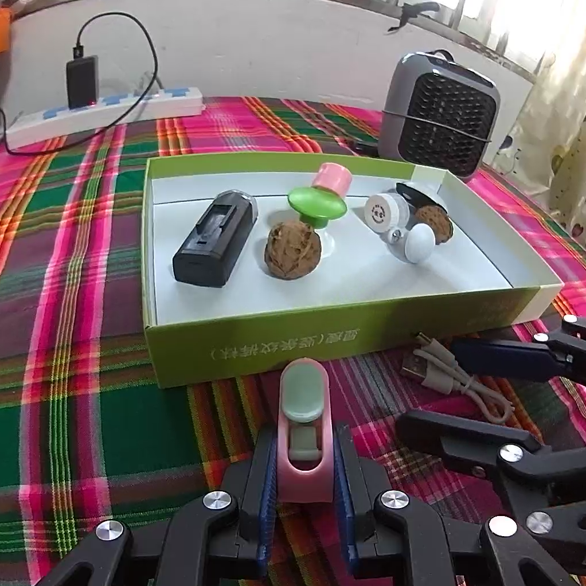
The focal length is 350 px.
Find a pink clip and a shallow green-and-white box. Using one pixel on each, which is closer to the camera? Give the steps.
Pink clip: at (298, 486), depth: about 10.2 cm
Shallow green-and-white box: at (394, 307), depth: about 13.5 cm
Depths: 10.2 < 13.5
Answer: pink clip
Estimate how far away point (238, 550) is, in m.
0.067
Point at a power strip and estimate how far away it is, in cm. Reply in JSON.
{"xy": [171, 103], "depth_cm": 32.8}
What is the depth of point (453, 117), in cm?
26.4
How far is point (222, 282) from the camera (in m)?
0.164
